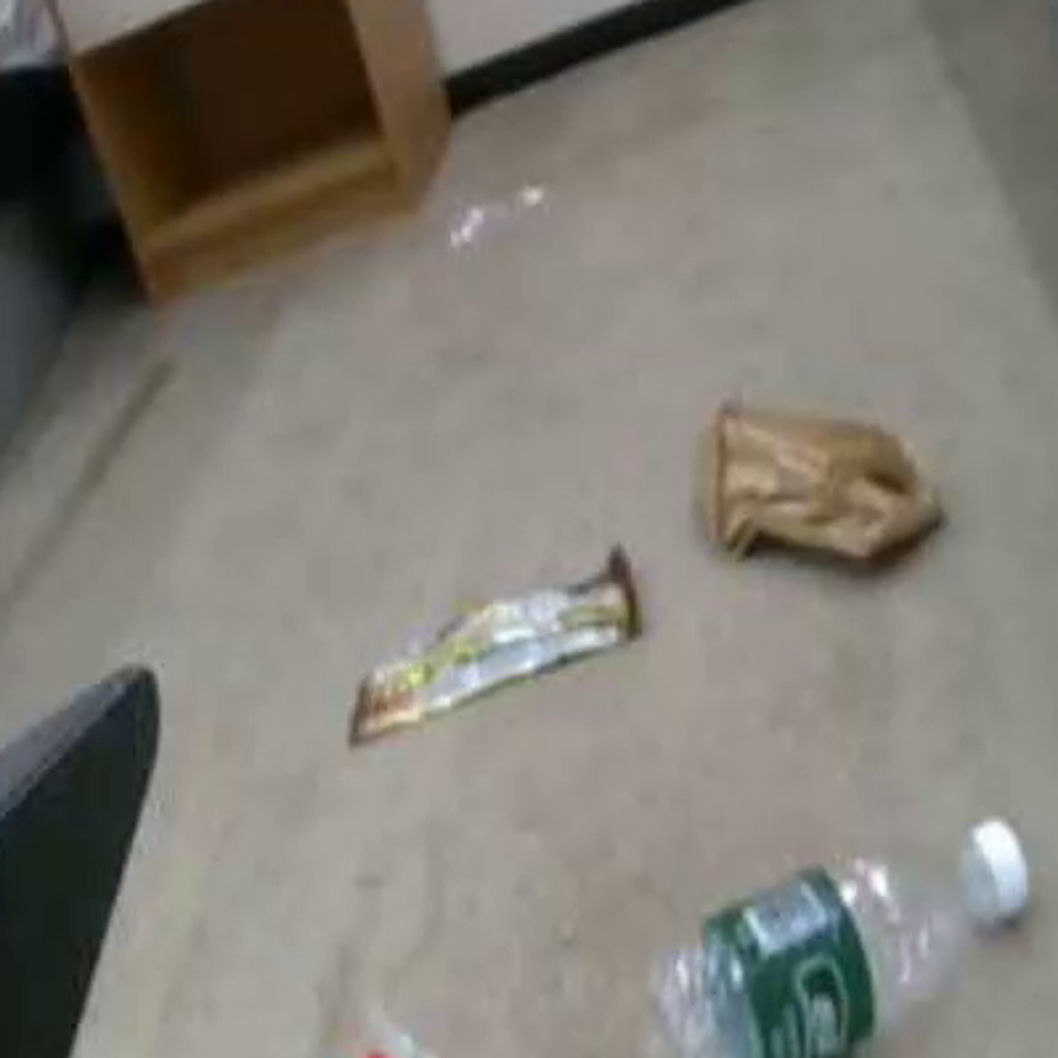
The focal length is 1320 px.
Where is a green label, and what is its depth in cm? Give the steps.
Position in the image: (794, 937)
Opposite edges: (749, 1003), (866, 958)
Apparent size = √((866 − 749)² + (1003 − 958)²) = 125 px
Physical size ≈ 5.1 cm
Distance = focal length × physical size ÷ apparent size = 1320 × 5.1 ÷ 125 = 53.9 cm
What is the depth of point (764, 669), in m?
0.789
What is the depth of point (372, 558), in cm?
105.9
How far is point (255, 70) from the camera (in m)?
1.920
